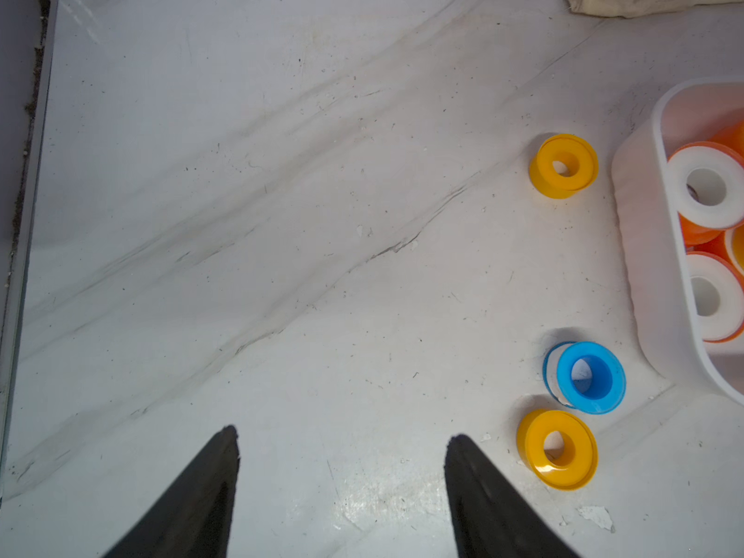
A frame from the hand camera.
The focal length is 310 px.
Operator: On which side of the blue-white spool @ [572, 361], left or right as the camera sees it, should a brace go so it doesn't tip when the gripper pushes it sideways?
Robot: right
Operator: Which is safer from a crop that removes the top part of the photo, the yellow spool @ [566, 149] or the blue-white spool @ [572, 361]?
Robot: the blue-white spool
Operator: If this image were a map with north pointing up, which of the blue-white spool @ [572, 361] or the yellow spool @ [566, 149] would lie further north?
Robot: the yellow spool
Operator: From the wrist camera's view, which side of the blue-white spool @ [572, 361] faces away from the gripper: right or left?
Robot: right
